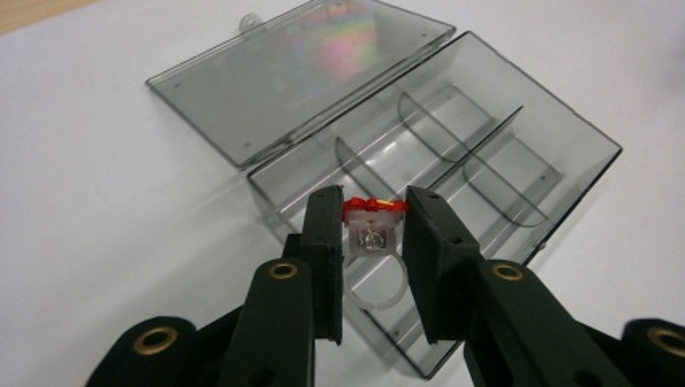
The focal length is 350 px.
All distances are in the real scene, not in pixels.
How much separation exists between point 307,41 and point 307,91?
0.164 ft

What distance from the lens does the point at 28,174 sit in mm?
208

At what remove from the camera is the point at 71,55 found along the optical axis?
0.816ft

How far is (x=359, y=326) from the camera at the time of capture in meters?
0.191

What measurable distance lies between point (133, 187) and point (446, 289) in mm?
203

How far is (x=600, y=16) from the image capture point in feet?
1.092

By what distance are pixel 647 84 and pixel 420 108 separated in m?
0.226

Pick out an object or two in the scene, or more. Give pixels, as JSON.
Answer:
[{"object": "small ring", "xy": [372, 242]}]

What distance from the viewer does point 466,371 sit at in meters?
0.187

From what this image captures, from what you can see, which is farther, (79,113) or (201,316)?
(79,113)

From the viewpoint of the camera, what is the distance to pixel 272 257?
0.203m

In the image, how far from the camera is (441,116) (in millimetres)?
259

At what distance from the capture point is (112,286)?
0.187m

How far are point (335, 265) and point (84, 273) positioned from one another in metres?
0.181

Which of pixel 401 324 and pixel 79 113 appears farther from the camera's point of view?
pixel 79 113

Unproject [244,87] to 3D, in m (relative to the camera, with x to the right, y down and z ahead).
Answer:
(-0.070, -0.076, 0.250)

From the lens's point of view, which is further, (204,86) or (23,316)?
(204,86)

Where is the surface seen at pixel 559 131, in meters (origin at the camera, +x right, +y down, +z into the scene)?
(0.142, -0.041, 0.229)
